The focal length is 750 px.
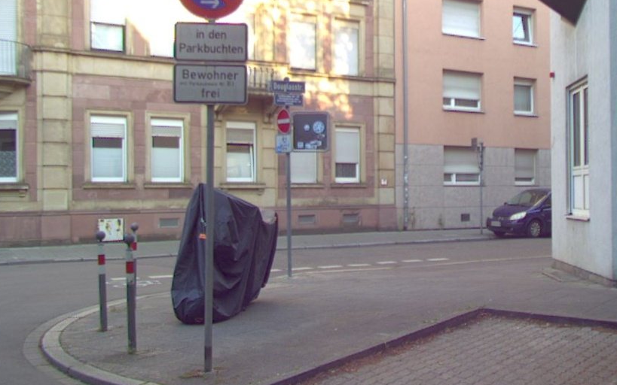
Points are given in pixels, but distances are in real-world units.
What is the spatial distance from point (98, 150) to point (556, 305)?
18.2 m

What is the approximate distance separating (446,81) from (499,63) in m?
2.50

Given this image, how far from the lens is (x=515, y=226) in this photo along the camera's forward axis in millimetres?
23765

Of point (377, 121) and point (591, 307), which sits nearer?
point (591, 307)

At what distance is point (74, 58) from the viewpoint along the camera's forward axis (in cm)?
2098

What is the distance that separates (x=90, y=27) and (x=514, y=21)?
17654 millimetres

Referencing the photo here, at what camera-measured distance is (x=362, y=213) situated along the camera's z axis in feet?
82.9

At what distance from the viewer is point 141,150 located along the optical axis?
21815 millimetres

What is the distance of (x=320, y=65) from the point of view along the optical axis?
80.8 feet

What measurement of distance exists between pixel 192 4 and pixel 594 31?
22.3 ft

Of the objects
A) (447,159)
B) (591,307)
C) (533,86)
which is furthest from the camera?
(533,86)

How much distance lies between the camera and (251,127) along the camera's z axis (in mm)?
23336

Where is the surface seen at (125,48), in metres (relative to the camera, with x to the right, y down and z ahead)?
(-5.12, -3.98, 21.65)

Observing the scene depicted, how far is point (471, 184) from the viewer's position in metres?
27.9

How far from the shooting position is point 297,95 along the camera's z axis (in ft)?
41.5

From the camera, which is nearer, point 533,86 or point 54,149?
point 54,149

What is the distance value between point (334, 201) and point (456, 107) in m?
6.44

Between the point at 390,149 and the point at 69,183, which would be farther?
the point at 390,149

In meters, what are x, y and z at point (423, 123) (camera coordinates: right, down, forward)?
(4.14, -2.39, 26.46)

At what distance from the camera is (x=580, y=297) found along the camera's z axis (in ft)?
29.7

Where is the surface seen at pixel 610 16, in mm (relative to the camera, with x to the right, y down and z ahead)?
(4085, -2311, 9817)

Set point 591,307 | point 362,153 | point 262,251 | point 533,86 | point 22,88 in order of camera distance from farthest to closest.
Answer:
point 533,86, point 362,153, point 22,88, point 262,251, point 591,307

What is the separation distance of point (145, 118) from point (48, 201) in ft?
11.4
